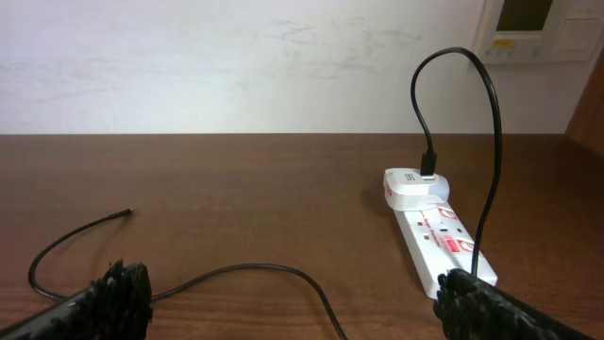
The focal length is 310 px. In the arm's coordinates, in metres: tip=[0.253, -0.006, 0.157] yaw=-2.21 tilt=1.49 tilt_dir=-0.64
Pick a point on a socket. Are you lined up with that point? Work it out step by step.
Socket: at (439, 235)
Going straight down, the gripper lands: below the picture
Offset right in the picture: about 0.146 m
Offset up in the picture: about 0.184 m
Picture right, in the arm's axes = (cos(yaw), sin(yaw)) = (cos(-2.21), sin(-2.21)) = (-0.597, -0.803)
Picture up, in the arm's axes = (-sin(yaw), cos(yaw)) = (0.803, -0.597)
Move = offset right * picture right + offset up * picture up = 0.146 * (-0.597, -0.803) + 0.184 * (0.803, -0.597) = (0.061, -0.227) m
Goal = tip + move = (0.253, -0.006) + (0.061, -0.227) = (0.314, -0.233) m
Distance to move = sqrt(0.061^2 + (-0.227)^2) = 0.235 m
Lined up (within 0.02 m)? 0.235 >= 0.02, so no
